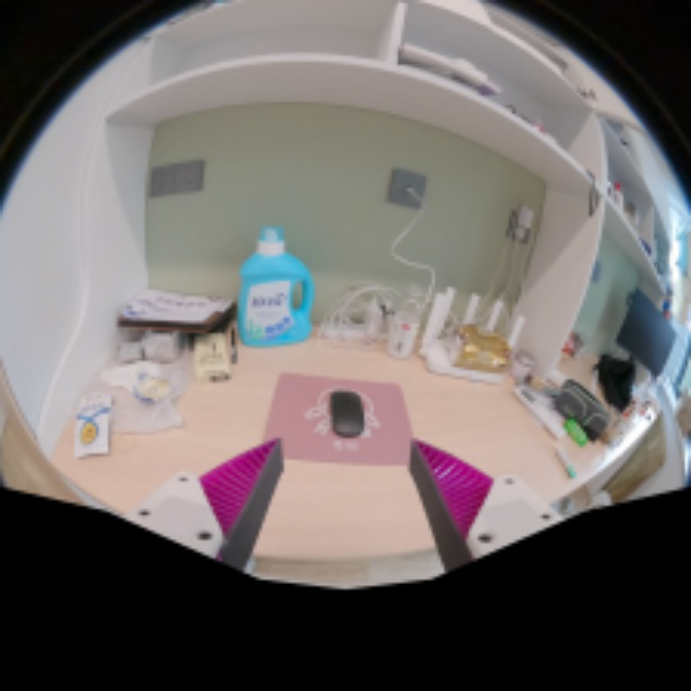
**depth of the point at 359,455
Measure in centimetres.**
41.6

**What margin of depth does the point at 331,306 have over the point at 303,239 (centimetres)?**
10.6

**Judging from the image, how far is the point at 399,390 from the point at 303,239 (centimetres)?**
42.5

**Of the point at 310,467 and the point at 399,390, which one is farther from the camera?**
point at 399,390

